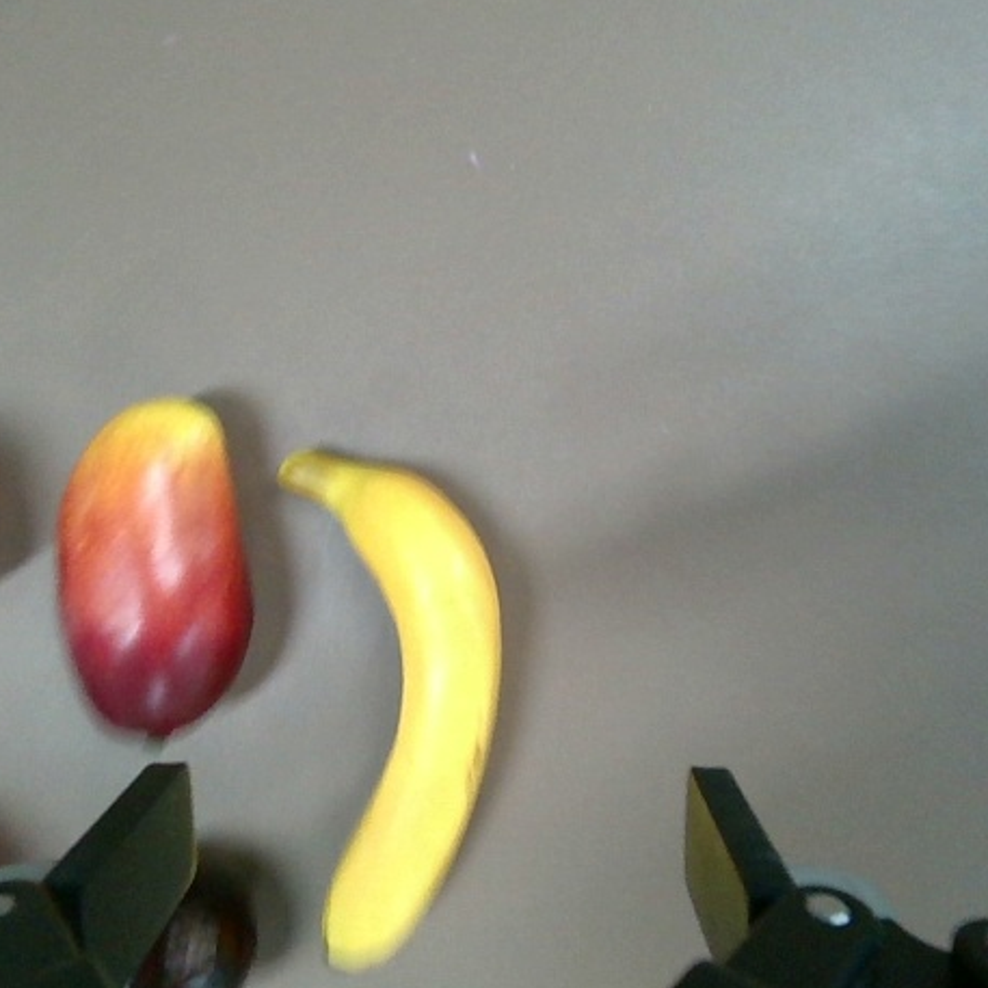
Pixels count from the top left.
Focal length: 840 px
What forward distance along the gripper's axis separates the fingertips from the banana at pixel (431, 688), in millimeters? about 120 millimeters
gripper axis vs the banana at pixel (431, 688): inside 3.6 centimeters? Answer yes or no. yes
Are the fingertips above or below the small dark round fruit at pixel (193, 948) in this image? above
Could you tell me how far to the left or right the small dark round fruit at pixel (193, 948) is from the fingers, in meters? left 0.094 meters
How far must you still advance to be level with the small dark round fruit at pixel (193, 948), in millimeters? about 117 millimeters
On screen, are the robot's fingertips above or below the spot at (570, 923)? above
